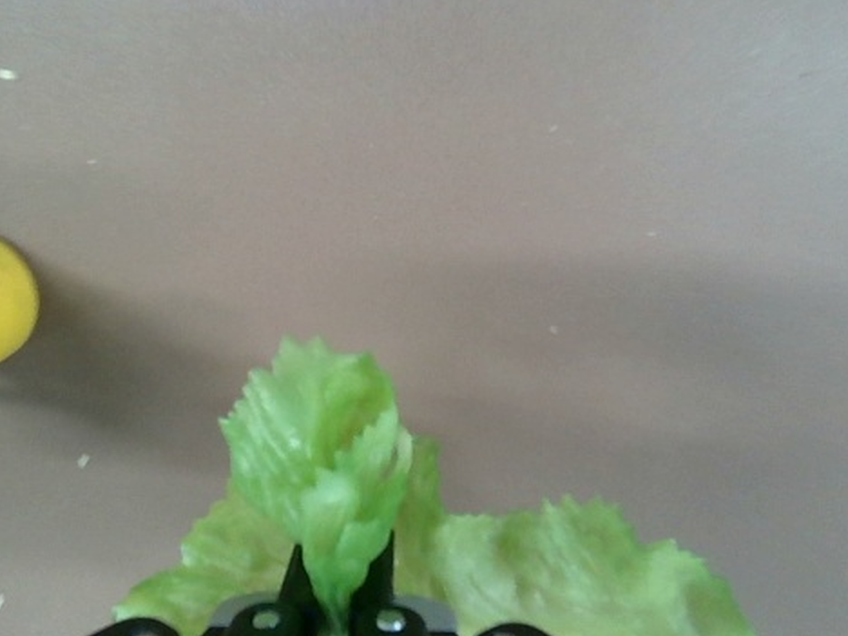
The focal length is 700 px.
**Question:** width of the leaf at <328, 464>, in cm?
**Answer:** 3.2 cm

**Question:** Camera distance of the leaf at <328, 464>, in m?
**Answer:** 0.135 m.

